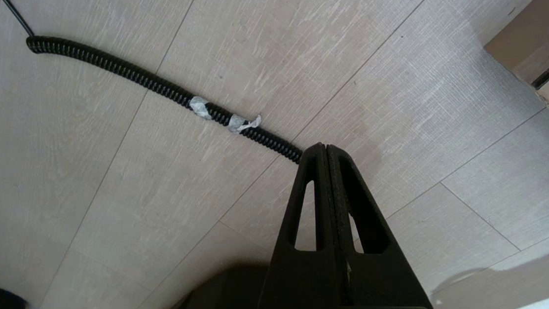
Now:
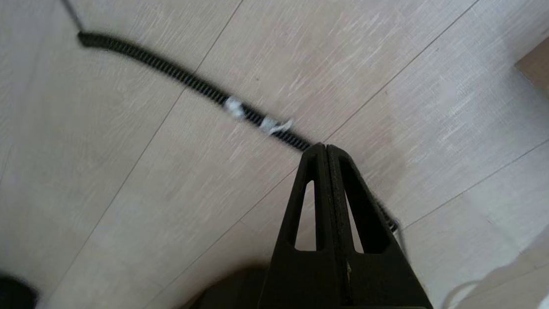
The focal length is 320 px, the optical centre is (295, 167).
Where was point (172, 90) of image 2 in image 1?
[135, 93]
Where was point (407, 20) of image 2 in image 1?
[370, 6]
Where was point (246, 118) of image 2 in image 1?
[212, 118]
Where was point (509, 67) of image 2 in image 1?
[478, 50]
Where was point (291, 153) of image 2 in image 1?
[263, 151]
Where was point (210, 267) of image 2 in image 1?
[195, 268]
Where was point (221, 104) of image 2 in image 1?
[186, 106]
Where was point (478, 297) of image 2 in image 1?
[464, 283]
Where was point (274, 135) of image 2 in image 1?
[242, 134]
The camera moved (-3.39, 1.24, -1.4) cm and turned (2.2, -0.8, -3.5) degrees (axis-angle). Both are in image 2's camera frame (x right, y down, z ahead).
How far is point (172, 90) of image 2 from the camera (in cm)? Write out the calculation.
Match in image 1: (135, 93)
Lens distortion: small
Without the rotation = (135, 93) rotated by (-2.2, 0.8, 3.5) degrees = (146, 97)
Parallax in x = 146 - 172 = -26 px
Pixels from centre = 146 - 295 = -149 px
Depth = (focal length · move right - pixels from centre · move ahead) / parallax = (320 · (-3.39) - (-149) · (-1.4)) / (-26) = (-1084.8 - 208.6) / (-26) = -1293.4 / (-26) = 49.7 cm
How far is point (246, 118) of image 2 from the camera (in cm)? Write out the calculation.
Match in image 1: (212, 118)
Lens distortion: small
Without the rotation = (212, 118) rotated by (-2.2, 0.8, 3.5) degrees = (220, 126)
Parallax in x = 220 - 246 = -26 px
Pixels from centre = 220 - 295 = -75 px
Depth = (focal length · move right - pixels from centre · move ahead) / parallax = (320 · (-3.39) - (-75) · (-1.4)) / (-26) = (-1084.8 - 105) / (-26) = -1189.8 / (-26) = 45.8 cm
